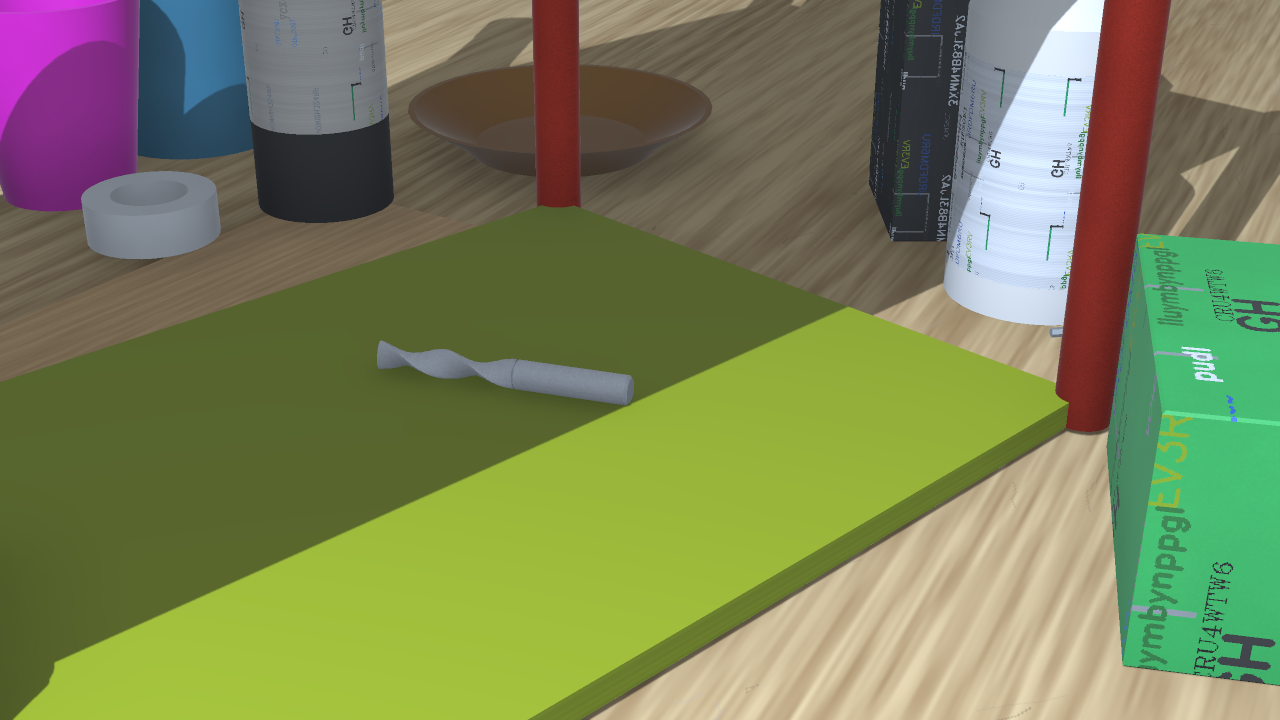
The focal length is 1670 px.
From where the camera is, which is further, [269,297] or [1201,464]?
[269,297]

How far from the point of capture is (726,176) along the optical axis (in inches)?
31.04

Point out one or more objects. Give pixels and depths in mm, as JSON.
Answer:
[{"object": "plate", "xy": [604, 116], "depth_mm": 857}]

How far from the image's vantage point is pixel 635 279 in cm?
64.5

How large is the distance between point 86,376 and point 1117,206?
0.344 metres

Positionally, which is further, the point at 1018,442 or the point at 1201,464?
the point at 1018,442

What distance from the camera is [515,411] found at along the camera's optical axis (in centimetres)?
54.4

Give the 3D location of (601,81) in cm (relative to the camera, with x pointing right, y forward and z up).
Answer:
(-2.0, 87.3, 14.6)

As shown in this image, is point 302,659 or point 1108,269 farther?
point 1108,269

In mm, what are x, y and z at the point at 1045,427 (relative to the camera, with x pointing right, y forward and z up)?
(133, 546, -22)

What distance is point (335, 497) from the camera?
49.4 cm

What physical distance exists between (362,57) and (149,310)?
14.5 centimetres

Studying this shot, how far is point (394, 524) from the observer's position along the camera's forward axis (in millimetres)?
480

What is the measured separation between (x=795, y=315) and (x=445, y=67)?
40.8cm

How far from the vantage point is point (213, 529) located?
47.7 centimetres

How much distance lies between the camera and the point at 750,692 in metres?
0.429

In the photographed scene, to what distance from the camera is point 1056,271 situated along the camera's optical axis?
62.7 centimetres

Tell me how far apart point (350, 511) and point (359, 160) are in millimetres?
269
